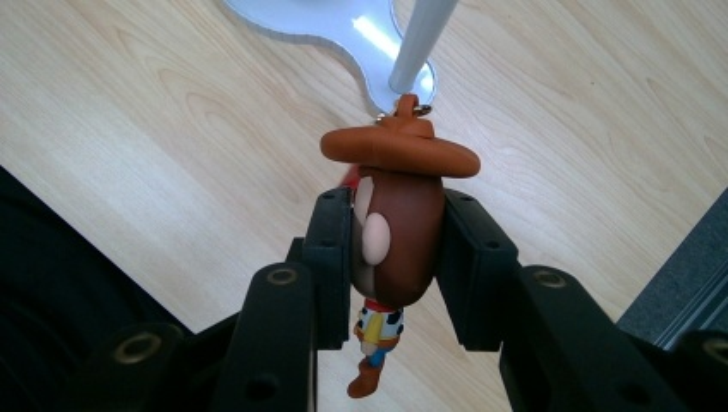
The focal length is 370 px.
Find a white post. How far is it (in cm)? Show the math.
Location: (411, 66)
Edge pixels: (406, 36), (432, 49)
Apparent size = sqrt((432 - 406)^2 + (49 - 36)^2) = 29 px
Physical size: about 1.8 cm
Depth = focal length * physical size / apparent size = 370 * 1.8 / 29 = 23.0 cm
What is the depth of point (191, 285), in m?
0.300
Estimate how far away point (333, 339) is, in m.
0.082
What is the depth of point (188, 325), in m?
0.299
